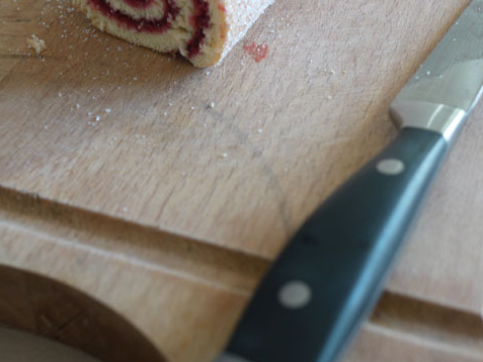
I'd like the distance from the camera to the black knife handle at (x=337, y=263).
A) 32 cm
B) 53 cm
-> A
